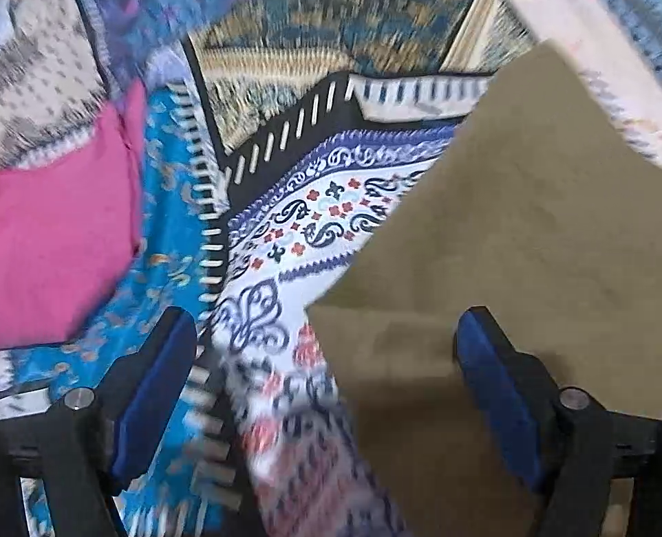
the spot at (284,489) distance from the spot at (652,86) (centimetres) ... 33.4
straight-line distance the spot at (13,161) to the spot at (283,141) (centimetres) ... 30.9
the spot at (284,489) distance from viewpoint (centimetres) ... 13.3
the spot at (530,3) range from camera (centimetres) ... 24.9
